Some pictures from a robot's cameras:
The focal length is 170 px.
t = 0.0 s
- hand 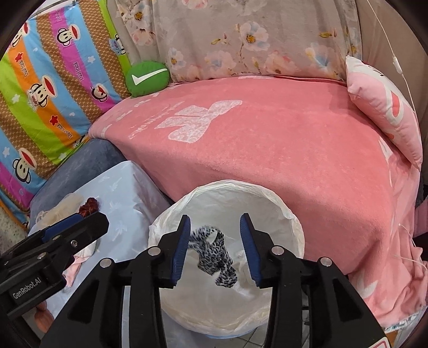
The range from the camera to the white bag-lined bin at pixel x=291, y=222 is 0.225 metres.
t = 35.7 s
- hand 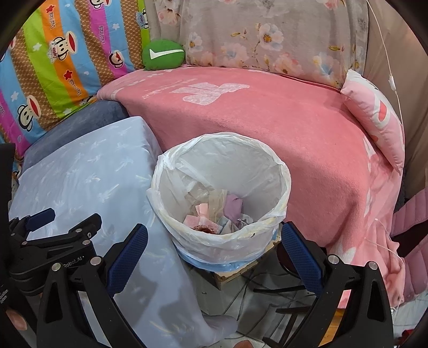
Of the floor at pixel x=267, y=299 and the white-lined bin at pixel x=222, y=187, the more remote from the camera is the floor.
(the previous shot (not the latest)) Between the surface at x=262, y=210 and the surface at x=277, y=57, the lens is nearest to the surface at x=262, y=210.
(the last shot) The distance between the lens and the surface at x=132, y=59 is 0.917 metres.
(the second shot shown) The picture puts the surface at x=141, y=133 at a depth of 0.435 metres.
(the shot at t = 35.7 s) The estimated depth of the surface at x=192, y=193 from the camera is 0.415 metres.
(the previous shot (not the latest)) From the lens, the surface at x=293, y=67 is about 0.598 metres away.
